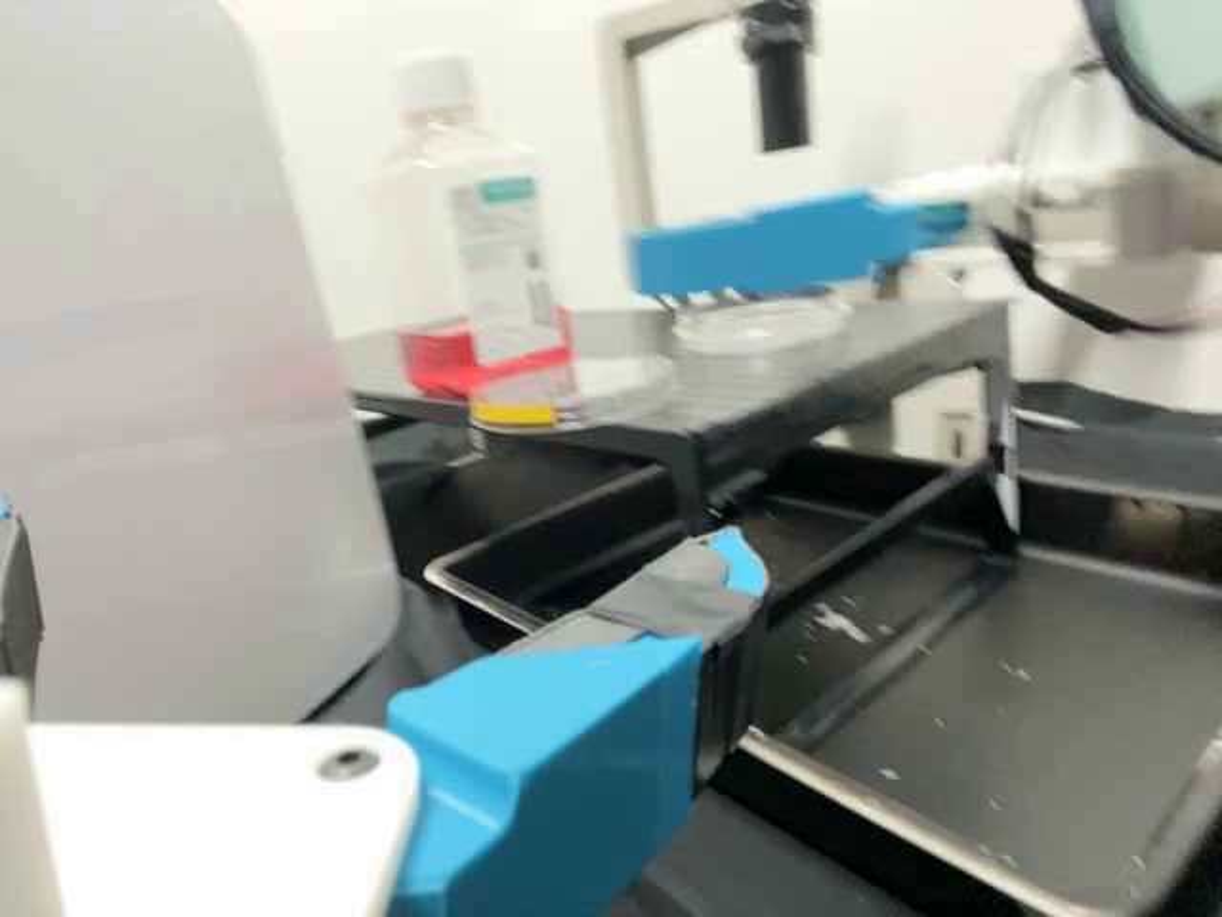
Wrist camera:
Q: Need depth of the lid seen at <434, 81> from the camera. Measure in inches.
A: 15.9 inches from the camera.
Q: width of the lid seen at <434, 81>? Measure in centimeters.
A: Approximately 2.5 centimeters.
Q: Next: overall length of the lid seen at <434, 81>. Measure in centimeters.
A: It's about 3.7 centimeters long.
